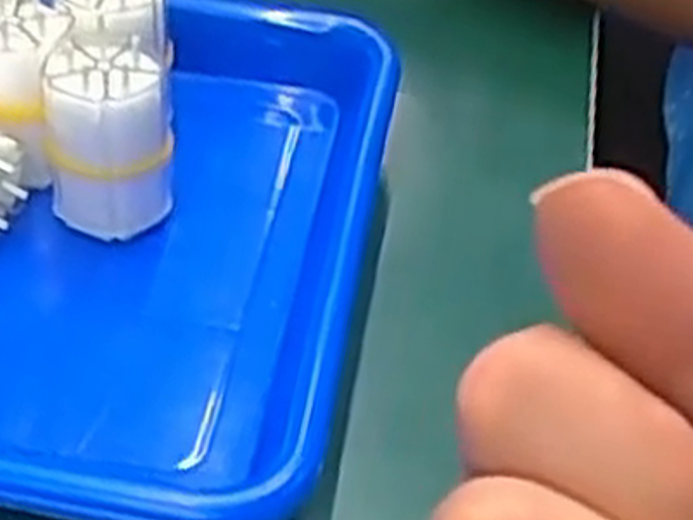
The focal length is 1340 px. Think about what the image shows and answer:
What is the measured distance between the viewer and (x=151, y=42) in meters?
0.450

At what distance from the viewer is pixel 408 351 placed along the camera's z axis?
0.622 m

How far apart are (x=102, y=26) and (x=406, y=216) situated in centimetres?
20.0

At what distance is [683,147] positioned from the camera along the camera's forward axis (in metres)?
0.682

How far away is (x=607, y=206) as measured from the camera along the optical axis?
19.0 cm

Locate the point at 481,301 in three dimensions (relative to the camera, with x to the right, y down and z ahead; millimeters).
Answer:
(61, 19, 607)

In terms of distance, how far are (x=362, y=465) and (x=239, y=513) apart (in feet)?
0.989

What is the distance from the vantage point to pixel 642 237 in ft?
0.623

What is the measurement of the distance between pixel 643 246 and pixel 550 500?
3.8 cm

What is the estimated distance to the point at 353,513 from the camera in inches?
25.22

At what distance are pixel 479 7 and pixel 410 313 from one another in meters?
0.146

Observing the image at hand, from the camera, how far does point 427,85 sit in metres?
0.599

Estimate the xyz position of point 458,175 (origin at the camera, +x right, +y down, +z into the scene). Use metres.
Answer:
(0.048, -0.036, 0.583)

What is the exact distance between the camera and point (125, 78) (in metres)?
0.423

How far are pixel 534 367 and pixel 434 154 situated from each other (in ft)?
1.315

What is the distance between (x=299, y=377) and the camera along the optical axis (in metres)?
0.402

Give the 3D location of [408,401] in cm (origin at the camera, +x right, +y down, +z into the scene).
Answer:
(2.9, 6.7, 63.2)
